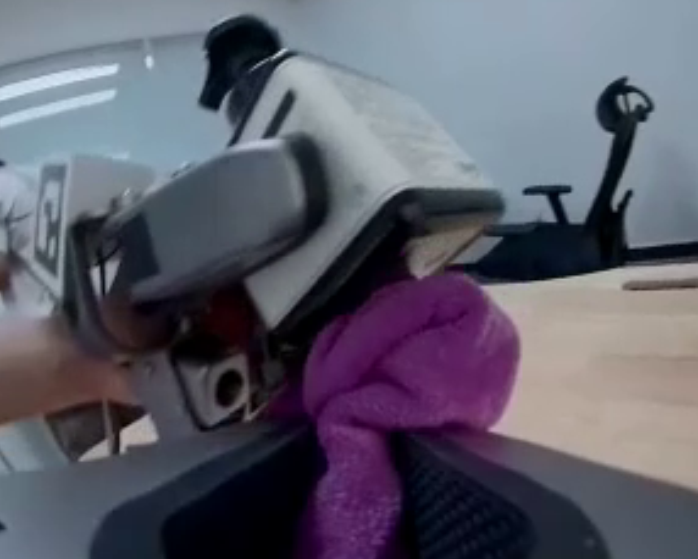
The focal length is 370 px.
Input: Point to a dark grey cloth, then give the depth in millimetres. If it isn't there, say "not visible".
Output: not visible
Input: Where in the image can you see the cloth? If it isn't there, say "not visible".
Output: (x=381, y=391)
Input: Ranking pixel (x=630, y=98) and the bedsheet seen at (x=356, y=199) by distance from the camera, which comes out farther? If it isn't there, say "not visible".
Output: not visible
